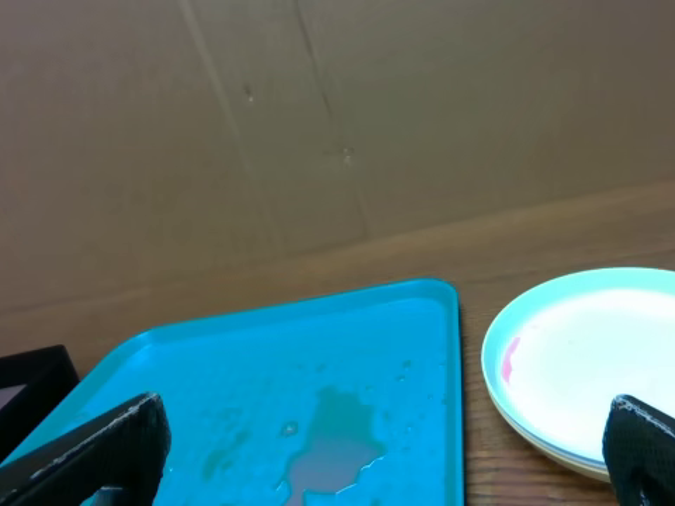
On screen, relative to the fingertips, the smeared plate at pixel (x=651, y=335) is higher.
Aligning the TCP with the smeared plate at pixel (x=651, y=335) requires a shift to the right.
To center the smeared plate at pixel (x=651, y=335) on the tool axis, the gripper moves 8 inches to the right and 5 inches down.
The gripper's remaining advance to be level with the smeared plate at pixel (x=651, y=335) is 8 inches.
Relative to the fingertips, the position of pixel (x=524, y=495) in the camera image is lower.
